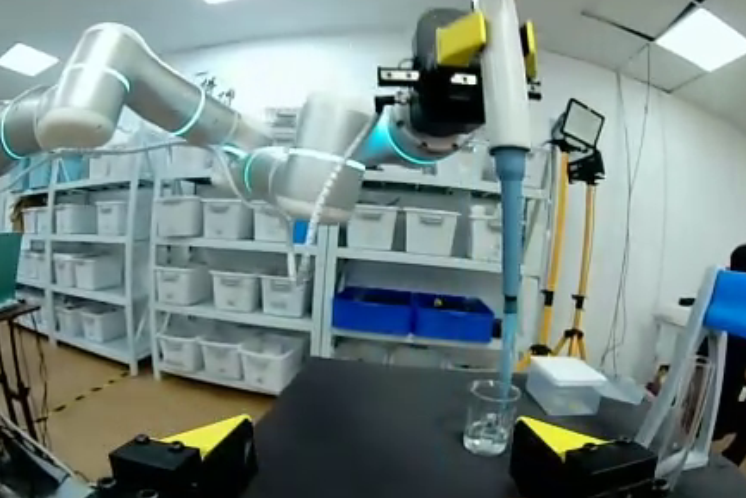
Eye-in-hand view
1. The white box located at 431,228 width? Roughly is fine.
For the white box located at 431,228, the width is 0.24 m.
2. Identify the one closer to the camera: the thin bluish tube located at 507,157 or the white box located at 431,228.
Comparing the thin bluish tube located at 507,157 with the white box located at 431,228, the nearer to the camera is the thin bluish tube.
